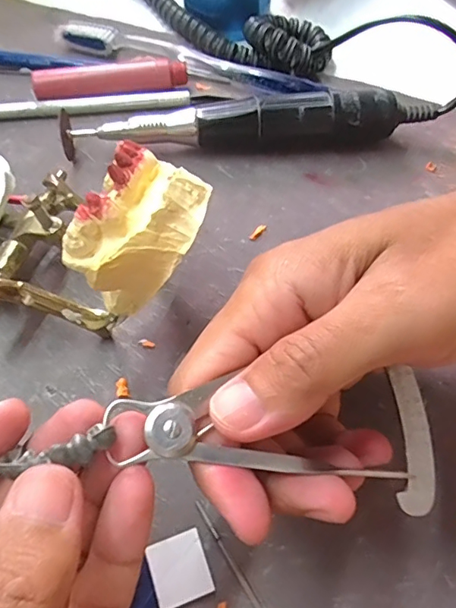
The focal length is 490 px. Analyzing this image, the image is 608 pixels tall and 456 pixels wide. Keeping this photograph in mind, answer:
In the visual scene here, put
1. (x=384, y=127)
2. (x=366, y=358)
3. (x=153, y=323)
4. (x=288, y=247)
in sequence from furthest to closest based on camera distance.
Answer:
1. (x=384, y=127)
2. (x=153, y=323)
3. (x=288, y=247)
4. (x=366, y=358)

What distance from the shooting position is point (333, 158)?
26.6cm

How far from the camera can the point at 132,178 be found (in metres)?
0.157

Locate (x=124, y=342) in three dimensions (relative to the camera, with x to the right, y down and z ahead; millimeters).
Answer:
(-45, 17, 214)

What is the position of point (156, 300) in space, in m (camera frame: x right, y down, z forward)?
(-0.032, -0.001, 0.224)

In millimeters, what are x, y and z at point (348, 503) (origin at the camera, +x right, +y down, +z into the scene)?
(33, 54, 134)

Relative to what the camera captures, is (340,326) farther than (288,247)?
No

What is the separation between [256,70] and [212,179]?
0.082m

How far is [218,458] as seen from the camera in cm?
13.3

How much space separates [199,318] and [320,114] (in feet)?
0.408

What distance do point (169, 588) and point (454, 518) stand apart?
0.105 m

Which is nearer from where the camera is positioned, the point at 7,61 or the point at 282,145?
the point at 282,145

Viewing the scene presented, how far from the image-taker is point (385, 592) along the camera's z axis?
169 mm

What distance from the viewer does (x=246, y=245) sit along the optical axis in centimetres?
24.1

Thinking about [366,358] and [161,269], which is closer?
[366,358]

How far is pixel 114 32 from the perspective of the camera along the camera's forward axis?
0.312 meters

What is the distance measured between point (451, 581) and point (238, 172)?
204mm

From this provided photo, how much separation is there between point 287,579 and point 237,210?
0.165m

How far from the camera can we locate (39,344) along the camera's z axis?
0.213 meters

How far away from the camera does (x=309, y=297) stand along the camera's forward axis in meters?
0.140

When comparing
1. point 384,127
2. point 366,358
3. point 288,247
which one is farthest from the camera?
point 384,127

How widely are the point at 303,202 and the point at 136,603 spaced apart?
0.624 ft

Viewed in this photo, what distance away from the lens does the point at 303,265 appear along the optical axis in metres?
0.140
